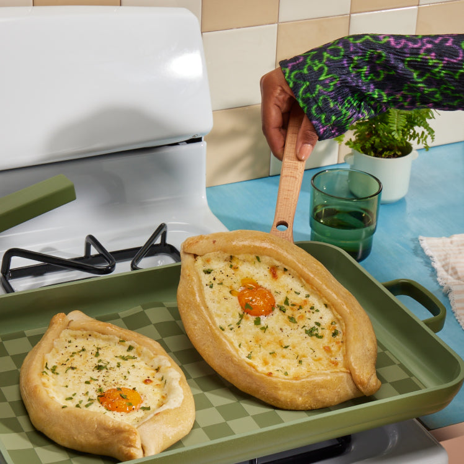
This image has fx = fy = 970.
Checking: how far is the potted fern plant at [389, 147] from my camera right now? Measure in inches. 49.5 in
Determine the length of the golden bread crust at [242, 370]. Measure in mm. 209 mm
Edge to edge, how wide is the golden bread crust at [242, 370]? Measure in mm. 131 mm
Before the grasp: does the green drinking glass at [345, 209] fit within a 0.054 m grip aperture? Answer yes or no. no
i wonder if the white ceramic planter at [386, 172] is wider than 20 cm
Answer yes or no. no
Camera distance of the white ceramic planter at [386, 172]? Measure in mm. 1248 mm
